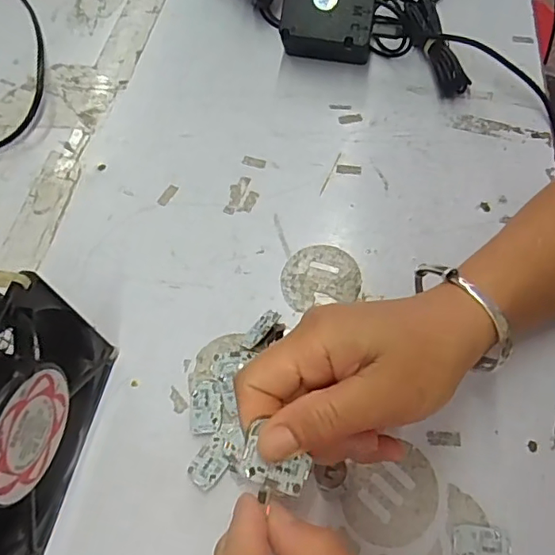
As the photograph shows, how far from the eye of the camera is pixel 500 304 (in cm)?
26.0

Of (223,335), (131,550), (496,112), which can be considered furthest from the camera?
(496,112)

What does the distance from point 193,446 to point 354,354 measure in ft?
0.444

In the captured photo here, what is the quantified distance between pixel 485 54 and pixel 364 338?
320 millimetres

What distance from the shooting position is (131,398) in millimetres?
337

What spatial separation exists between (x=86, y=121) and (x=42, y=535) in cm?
30.3

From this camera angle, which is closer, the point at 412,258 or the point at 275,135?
the point at 412,258

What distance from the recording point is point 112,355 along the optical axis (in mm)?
346

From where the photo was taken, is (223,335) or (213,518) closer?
(213,518)

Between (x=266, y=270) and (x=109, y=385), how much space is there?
0.397ft

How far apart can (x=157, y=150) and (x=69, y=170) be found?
6.8 cm

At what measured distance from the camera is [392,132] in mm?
413

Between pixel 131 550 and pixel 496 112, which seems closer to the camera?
pixel 131 550

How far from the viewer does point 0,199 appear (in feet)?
1.360

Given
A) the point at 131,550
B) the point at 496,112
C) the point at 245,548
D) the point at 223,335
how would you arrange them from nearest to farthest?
the point at 245,548 → the point at 131,550 → the point at 223,335 → the point at 496,112

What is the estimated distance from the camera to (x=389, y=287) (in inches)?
13.83

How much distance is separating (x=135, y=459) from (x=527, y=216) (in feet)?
0.895

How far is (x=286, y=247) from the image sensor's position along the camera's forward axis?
0.375 meters

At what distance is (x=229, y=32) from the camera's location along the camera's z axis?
48.4 centimetres

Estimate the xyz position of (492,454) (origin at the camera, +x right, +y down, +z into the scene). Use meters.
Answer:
(0.128, 0.103, 0.302)

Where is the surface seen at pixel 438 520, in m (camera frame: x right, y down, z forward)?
(0.090, 0.133, 0.291)

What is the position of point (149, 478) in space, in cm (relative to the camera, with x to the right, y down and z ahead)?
(-7.0, 11.2, 31.6)

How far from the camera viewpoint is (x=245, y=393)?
240mm
